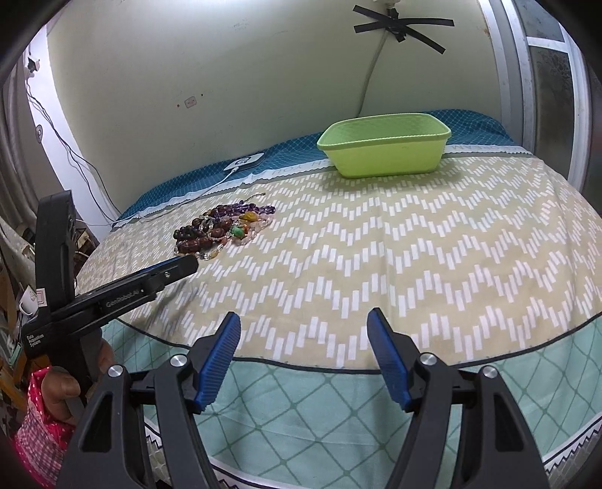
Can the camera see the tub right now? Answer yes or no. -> Yes
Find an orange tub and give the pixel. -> No orange tub visible
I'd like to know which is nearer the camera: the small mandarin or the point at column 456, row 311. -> Not in frame
